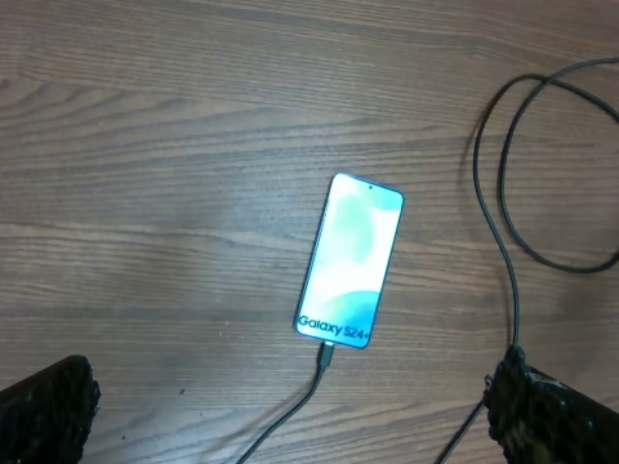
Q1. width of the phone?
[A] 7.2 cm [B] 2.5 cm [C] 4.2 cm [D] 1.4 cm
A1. [A]

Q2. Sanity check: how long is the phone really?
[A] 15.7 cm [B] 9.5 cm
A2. [A]

